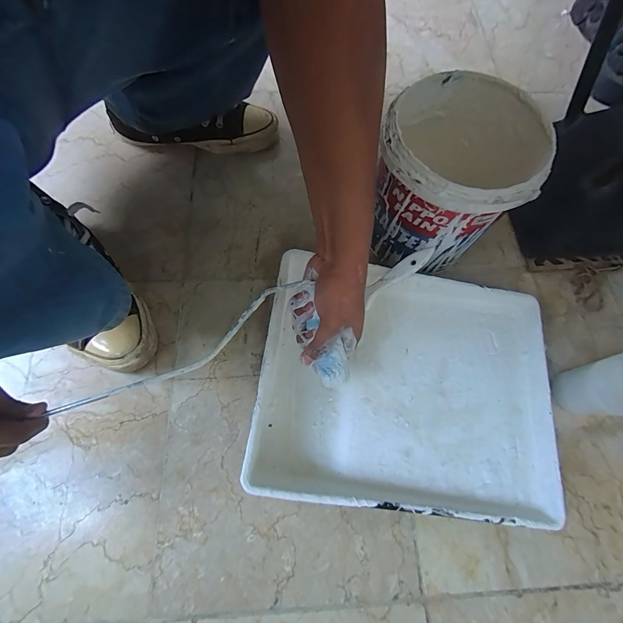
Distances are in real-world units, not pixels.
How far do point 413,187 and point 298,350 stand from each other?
0.813ft

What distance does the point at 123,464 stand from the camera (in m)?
0.39

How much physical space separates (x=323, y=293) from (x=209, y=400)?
223mm

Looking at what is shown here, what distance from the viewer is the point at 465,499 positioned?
0.37 meters

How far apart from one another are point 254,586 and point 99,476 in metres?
0.22

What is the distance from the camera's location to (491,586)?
0.36 meters

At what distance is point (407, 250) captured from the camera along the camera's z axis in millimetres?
447

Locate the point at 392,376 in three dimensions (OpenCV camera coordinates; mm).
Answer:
(106, 85, 419)

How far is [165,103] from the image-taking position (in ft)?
1.46

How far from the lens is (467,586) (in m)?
0.36

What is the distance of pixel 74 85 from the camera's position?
0.32 meters

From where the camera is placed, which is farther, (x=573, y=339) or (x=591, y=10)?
(x=591, y=10)

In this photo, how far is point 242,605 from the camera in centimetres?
34.6

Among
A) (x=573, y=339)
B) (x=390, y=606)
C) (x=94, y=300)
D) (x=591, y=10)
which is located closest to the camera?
(x=94, y=300)

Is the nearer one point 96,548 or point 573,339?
point 96,548

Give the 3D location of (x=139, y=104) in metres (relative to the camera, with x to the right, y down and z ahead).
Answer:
(-0.237, -0.285, 0.440)

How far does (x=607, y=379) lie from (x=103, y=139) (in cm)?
81.6

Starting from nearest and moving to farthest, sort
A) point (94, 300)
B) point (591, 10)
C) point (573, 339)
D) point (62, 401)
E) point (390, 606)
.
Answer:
point (94, 300)
point (390, 606)
point (62, 401)
point (573, 339)
point (591, 10)

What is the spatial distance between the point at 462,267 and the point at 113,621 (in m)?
0.63

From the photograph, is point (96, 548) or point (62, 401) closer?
point (96, 548)

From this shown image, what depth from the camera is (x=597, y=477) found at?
401 mm

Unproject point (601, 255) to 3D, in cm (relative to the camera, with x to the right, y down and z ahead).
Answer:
(46.5, -8.9, 51.0)

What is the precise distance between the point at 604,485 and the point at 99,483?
619mm
